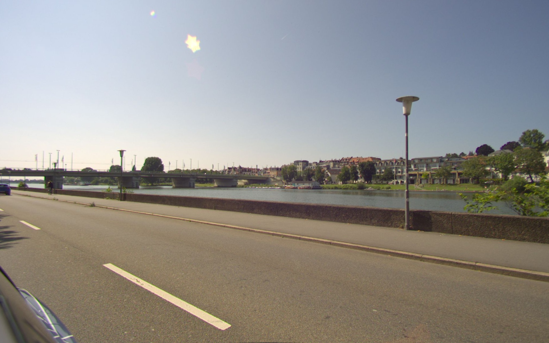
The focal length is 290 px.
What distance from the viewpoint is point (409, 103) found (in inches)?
338

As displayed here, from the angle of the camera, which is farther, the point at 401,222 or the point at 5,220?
the point at 5,220

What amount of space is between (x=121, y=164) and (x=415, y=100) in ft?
71.2

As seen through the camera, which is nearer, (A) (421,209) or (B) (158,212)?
(A) (421,209)

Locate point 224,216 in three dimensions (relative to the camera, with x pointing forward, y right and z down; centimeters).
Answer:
(1270, -203, 198)

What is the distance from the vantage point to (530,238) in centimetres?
686

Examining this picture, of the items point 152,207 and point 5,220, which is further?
point 152,207

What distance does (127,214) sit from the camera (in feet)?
46.5

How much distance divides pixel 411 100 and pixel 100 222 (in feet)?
38.2

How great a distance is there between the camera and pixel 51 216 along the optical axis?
1304 cm

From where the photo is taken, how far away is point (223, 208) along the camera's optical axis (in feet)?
47.3

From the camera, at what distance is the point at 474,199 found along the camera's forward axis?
8.51 metres

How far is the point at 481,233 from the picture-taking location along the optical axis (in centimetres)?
751

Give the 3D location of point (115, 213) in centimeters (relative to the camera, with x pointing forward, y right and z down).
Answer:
(1456, -793, 215)

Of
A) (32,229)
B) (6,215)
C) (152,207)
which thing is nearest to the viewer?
(32,229)

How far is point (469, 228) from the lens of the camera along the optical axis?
7.69 m

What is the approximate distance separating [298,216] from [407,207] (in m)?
4.16

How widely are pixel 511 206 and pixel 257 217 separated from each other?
8365 mm

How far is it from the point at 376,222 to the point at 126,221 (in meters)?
9.31

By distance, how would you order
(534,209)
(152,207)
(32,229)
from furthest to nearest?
(152,207) → (32,229) → (534,209)

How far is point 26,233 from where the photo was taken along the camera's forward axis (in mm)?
8118

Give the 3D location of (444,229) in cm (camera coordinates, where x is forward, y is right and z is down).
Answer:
(806, 493, 161)

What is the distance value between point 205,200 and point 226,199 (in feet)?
5.83
